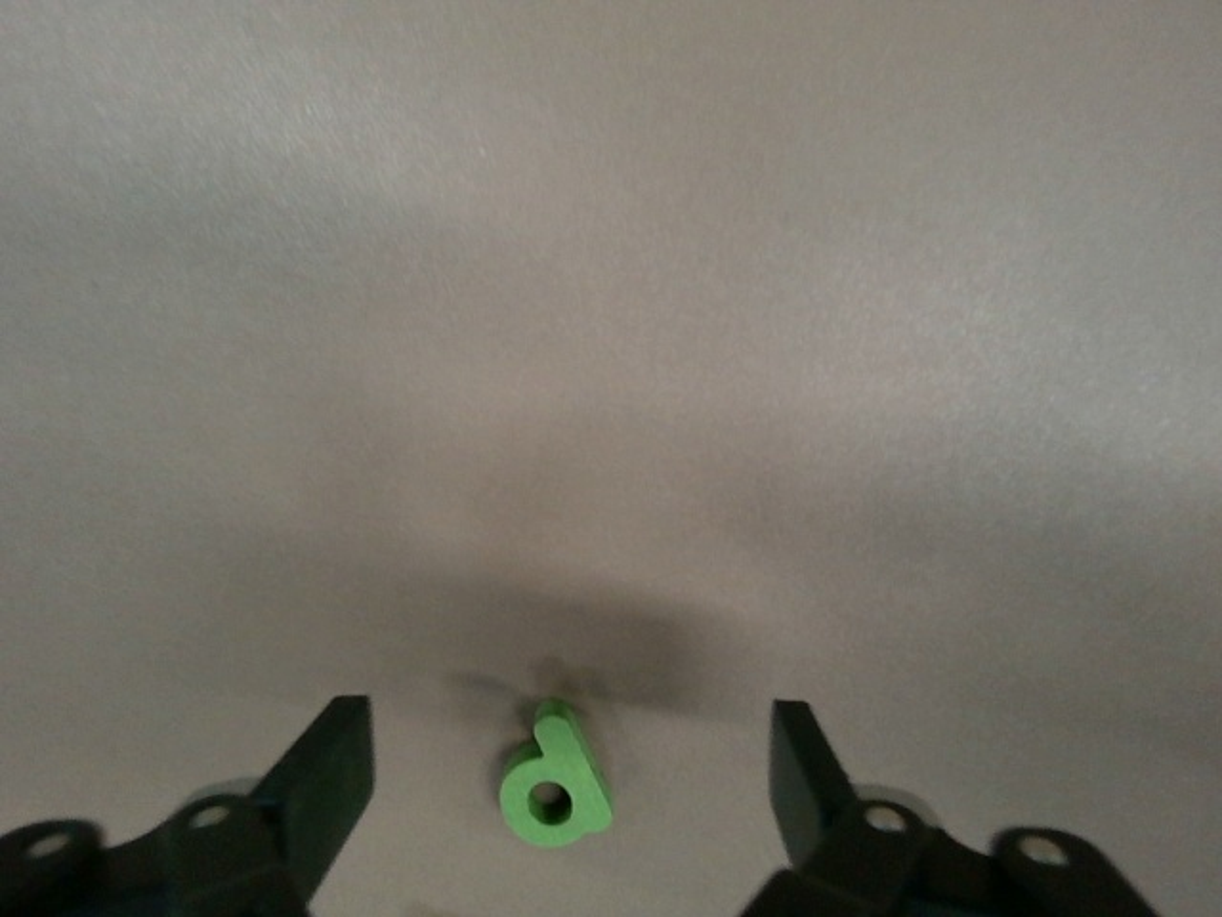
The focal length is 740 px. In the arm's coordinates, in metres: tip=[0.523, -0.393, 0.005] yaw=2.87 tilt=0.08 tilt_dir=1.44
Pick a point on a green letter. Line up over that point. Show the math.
Green letter: pixel (552, 784)
Going straight down, the gripper lands at: (571, 735)
Error right in the picture ~ -0.006 m
Error up in the picture ~ -0.017 m
Picture right, in the arm's axes = (cos(yaw), sin(yaw)) = (cos(2.87), sin(2.87)) = (-0.963, 0.268)
Picture up, in the arm's axes = (-sin(yaw), cos(yaw)) = (-0.268, -0.963)
Move = error right * picture right + error up * picture up = -0.006 * (-0.963, 0.268) + (-0.017) * (-0.268, -0.963) = (0.010, 0.015) m
New position = tip + move = (0.523, -0.393) + (0.010, 0.015) = (0.533, -0.378) m
Distance to move = sqrt(0.010**2 + 0.015**2) = 0.018 m
Lined up to begin with (within 0.02 m)? 0.018 < 0.02, so yes
